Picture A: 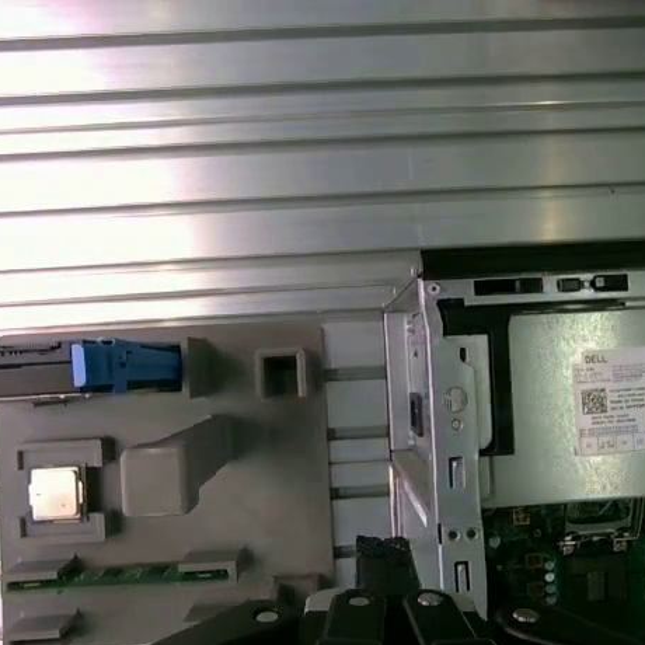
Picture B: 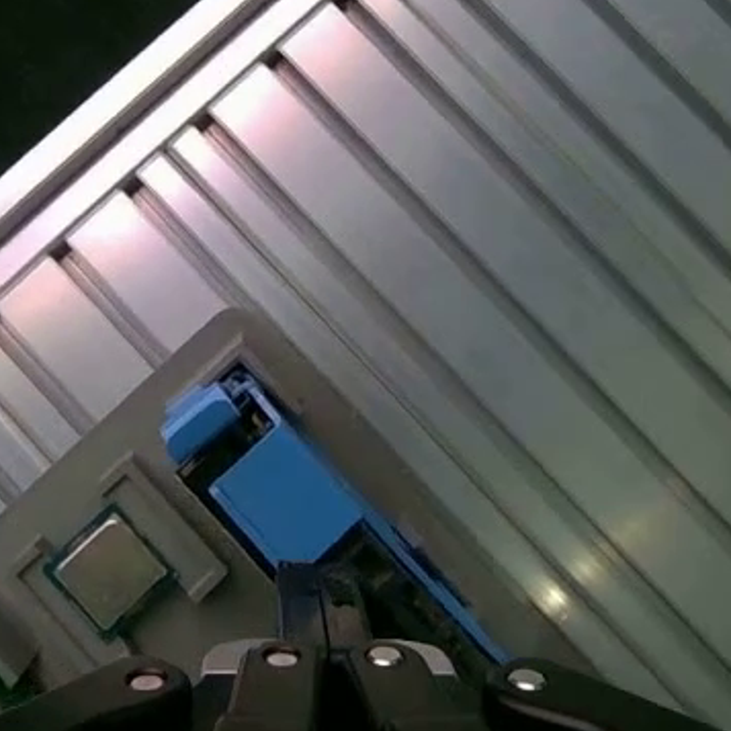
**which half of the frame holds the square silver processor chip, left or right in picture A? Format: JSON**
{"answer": "left"}

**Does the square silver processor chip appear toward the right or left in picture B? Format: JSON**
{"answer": "left"}

